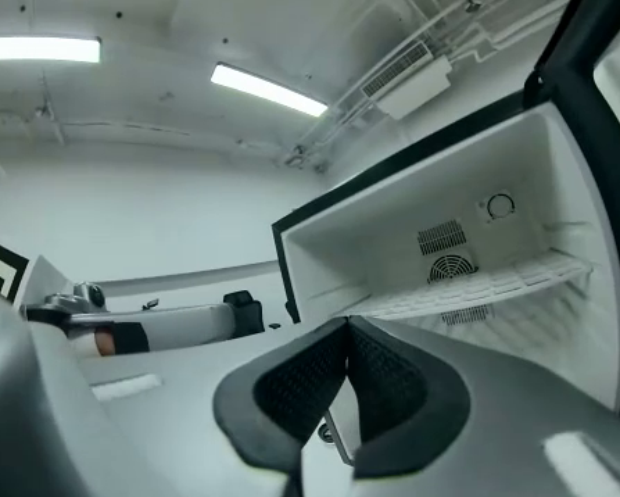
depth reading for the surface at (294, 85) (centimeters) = 220
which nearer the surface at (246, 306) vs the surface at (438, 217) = surface at (438, 217)
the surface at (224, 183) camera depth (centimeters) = 278
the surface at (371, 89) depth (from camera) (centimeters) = 188
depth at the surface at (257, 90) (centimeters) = 161
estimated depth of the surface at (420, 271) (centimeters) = 37
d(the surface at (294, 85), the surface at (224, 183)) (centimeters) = 160
